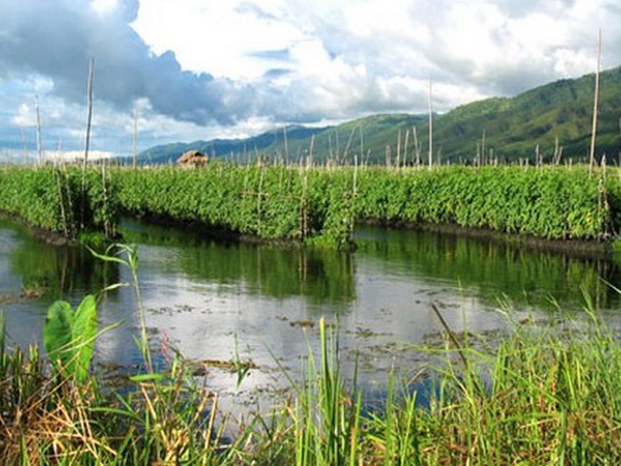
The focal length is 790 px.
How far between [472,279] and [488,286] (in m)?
0.99

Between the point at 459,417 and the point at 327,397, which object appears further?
the point at 459,417

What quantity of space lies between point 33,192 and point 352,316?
14611 mm

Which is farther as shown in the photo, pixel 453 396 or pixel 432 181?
pixel 432 181

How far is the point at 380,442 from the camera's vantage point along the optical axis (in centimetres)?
388

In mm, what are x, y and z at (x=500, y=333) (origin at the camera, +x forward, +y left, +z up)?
(10957, -2637, -1401)

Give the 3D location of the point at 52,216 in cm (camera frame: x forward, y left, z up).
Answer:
(2208, 723, 45)

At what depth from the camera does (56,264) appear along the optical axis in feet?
59.2

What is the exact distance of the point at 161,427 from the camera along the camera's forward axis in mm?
3683

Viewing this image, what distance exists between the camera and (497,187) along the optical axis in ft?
82.1

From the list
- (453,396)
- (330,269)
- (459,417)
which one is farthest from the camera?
(330,269)

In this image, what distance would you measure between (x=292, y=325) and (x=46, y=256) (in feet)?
33.6

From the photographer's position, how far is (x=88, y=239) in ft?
69.8

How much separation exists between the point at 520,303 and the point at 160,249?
1145cm

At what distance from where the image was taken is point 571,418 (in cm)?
372

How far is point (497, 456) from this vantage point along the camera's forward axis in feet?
11.5

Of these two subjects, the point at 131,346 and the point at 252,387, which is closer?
the point at 252,387

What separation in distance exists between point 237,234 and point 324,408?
2130cm

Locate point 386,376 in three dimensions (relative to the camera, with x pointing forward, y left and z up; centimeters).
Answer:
(871, -84, -158)

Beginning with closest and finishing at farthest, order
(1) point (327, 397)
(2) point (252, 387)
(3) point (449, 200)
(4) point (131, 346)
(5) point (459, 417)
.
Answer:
(1) point (327, 397) → (5) point (459, 417) → (2) point (252, 387) → (4) point (131, 346) → (3) point (449, 200)

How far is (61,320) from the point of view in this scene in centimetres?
438

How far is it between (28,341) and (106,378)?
9.15ft

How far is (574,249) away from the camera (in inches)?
869
